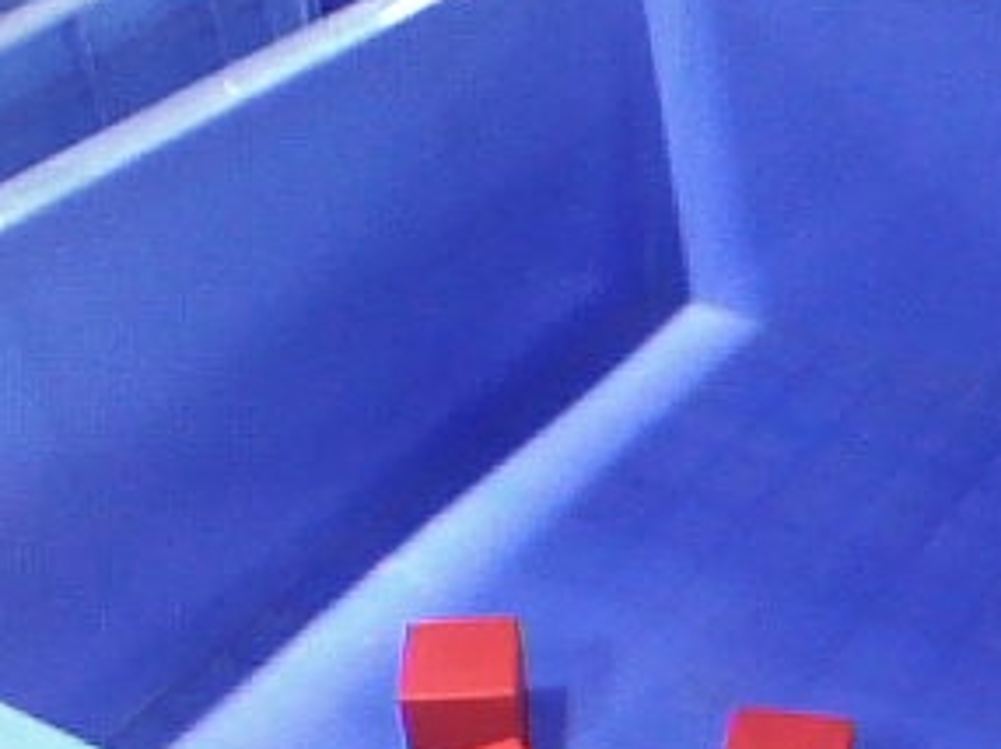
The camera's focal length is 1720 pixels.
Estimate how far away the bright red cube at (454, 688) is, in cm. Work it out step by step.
True span: about 3.7 cm
Opposite edges: (399, 694), (524, 681)
Apparent span = sqrt((524 - 399)^2 + (694 - 681)^2) = 126 px
Distance from the camera = focal length * true span / apparent span = 1720 * 3.7 / 126 = 50.5 cm
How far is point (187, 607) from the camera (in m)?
0.560
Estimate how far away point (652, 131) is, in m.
0.704
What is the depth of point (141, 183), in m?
0.494
